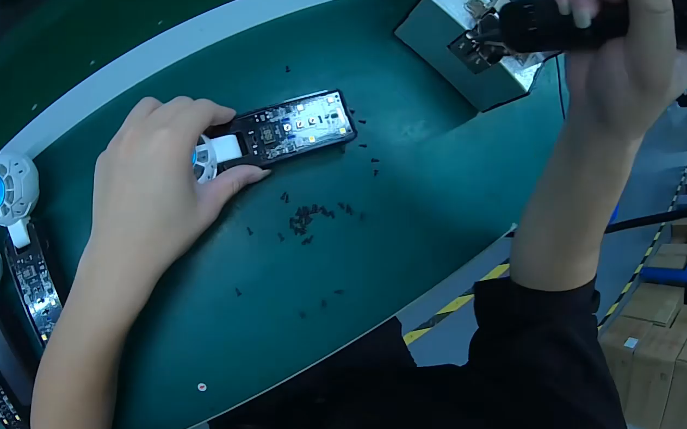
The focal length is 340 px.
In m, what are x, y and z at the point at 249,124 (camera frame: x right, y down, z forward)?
(-0.071, -0.069, 0.242)

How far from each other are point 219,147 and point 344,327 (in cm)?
18.4

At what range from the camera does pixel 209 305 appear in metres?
0.256

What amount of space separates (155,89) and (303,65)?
0.444ft

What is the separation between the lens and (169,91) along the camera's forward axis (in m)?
0.254

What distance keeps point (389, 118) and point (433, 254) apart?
133 millimetres

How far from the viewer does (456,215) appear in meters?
0.314

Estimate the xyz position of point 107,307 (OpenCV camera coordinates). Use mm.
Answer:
(-132, 51, 149)

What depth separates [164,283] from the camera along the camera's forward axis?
24.5 cm

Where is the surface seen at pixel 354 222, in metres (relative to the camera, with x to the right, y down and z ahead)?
(0.010, 0.007, 0.290)

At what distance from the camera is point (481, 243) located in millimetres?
323

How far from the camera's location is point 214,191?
0.205 meters

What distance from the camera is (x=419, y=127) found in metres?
0.308

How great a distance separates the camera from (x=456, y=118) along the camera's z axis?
1.046 ft

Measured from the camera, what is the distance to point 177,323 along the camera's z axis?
9.69 inches
